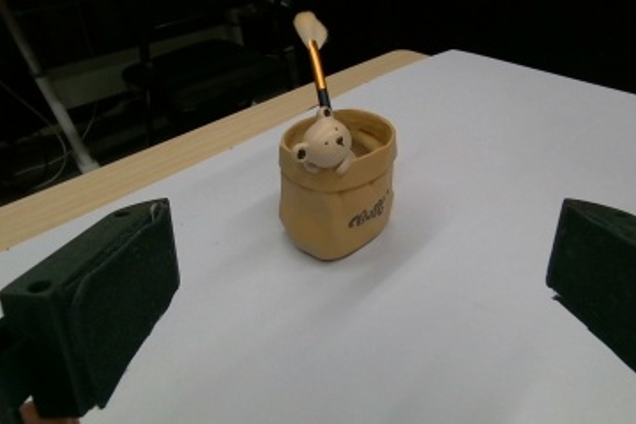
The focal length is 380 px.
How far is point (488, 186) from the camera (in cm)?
32.8
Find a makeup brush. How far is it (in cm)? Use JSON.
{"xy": [311, 29], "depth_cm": 26.6}
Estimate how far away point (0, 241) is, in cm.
32.6
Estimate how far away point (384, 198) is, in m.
0.26
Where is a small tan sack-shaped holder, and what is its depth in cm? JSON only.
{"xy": [334, 205], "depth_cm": 23.8}
